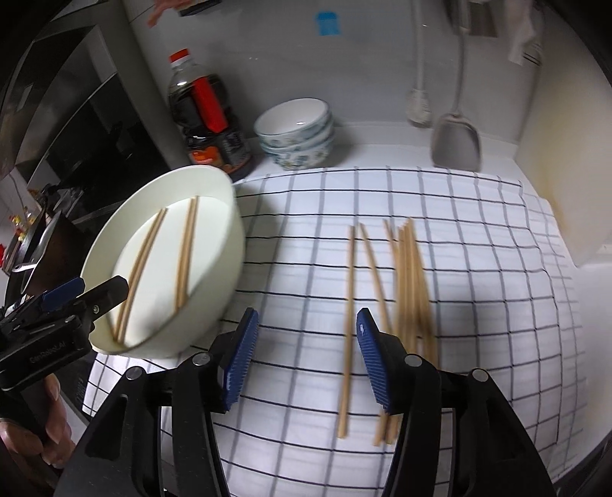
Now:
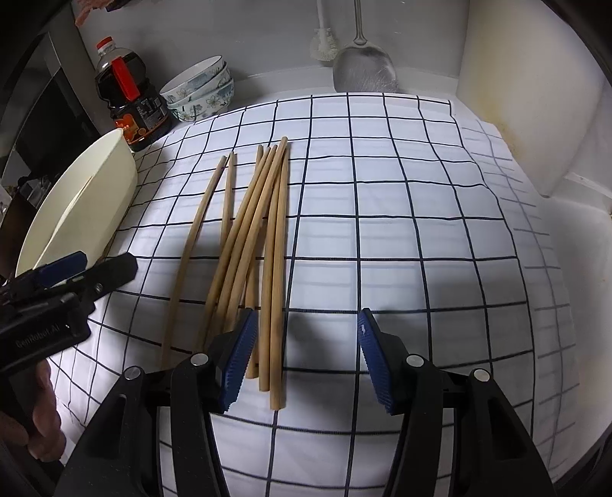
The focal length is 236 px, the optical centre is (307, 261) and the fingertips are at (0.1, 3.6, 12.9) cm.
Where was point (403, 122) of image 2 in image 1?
[490, 205]
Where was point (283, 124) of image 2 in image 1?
[400, 198]
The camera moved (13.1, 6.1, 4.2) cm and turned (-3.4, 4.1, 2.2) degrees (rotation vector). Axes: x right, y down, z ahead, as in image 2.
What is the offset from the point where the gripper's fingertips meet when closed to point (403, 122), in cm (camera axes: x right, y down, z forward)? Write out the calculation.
Match in image 1: (490, 205)
Lens distortion: too large to triangulate
Depth ≈ 23.4 cm
Right of the camera ≈ 11.7 cm
Down from the camera ≈ -17.0 cm
From the fingertips = (right, down, depth) - fingertips = (11.7, -17.0, 23.4) - (0.1, 3.6, 12.9) = (11.6, -20.6, 10.5) cm
Between the fingers? no
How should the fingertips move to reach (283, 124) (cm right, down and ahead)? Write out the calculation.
Match in image 1: (400, 198)
Lens distortion: too large to triangulate
Depth ≈ 25.7 cm
Right of the camera ≈ -2.9 cm
Down from the camera ≈ -16.9 cm
From the fingertips = (right, down, depth) - fingertips = (-2.9, -16.9, 25.7) - (0.1, 3.6, 12.9) = (-3.0, -20.5, 12.8) cm
Between the fingers? no
